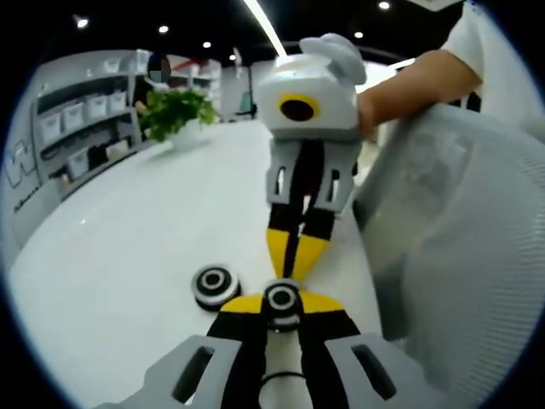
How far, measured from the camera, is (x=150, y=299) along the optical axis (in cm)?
13.1

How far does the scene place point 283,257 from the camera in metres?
0.144

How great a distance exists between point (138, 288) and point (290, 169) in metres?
0.201

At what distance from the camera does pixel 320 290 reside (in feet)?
0.481

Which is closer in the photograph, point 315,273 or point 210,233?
point 315,273

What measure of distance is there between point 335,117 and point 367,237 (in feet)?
0.599

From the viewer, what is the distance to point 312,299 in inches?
3.89

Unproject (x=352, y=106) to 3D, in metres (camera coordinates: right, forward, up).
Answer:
(0.049, 0.099, 0.069)

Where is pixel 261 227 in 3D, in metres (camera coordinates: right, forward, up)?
(-0.021, 0.226, -0.021)

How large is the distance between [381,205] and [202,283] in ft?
0.780

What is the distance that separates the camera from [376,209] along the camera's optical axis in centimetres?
23.3

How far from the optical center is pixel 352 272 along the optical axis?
16.0 centimetres

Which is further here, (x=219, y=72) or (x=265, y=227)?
(x=219, y=72)

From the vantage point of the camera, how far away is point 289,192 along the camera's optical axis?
0.497 feet

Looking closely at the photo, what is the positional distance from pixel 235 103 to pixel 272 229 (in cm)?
507.8

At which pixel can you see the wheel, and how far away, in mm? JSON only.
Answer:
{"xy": [280, 298], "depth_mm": 124}

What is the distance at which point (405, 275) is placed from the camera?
0.500 ft

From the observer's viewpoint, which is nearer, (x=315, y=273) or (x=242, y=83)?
(x=315, y=273)
